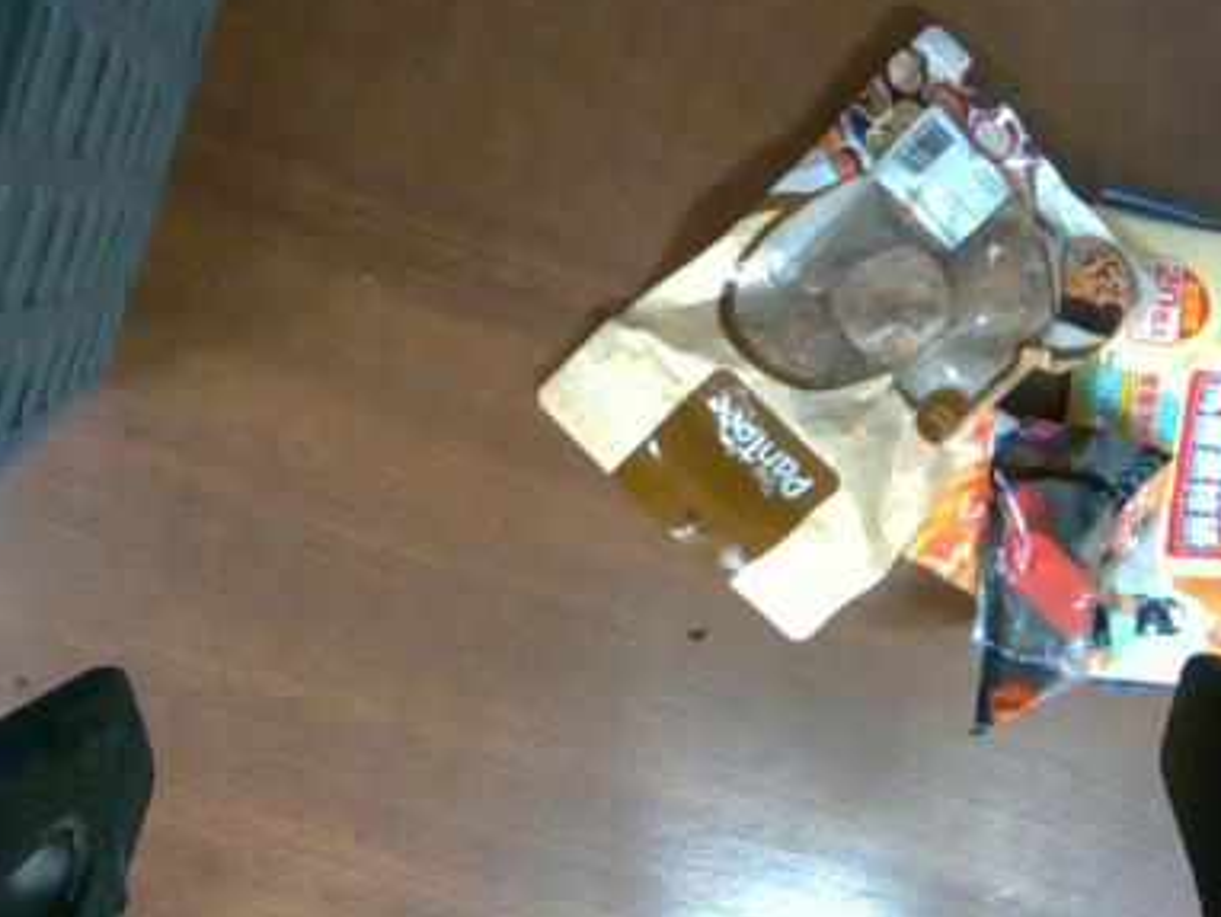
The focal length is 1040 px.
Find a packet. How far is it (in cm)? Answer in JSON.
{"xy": [771, 394], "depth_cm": 41.8}
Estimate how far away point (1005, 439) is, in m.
0.437
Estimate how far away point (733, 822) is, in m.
0.466
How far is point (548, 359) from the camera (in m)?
0.430
